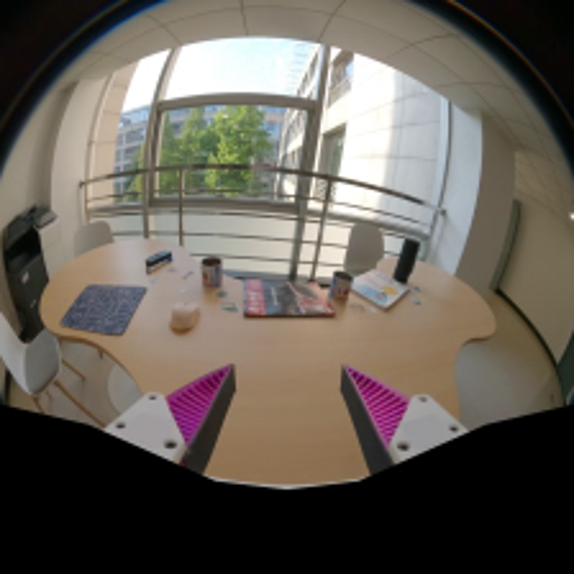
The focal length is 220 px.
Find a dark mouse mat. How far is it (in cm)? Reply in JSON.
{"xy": [103, 308], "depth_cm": 52.0}
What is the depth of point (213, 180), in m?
1.768
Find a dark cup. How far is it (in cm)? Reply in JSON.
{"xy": [211, 270], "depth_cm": 69.5}
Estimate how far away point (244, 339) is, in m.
0.545
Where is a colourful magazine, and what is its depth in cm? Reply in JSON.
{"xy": [288, 298], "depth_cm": 72.5}
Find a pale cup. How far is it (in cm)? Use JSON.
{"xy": [185, 316], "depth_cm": 53.7}
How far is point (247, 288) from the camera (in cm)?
74.4
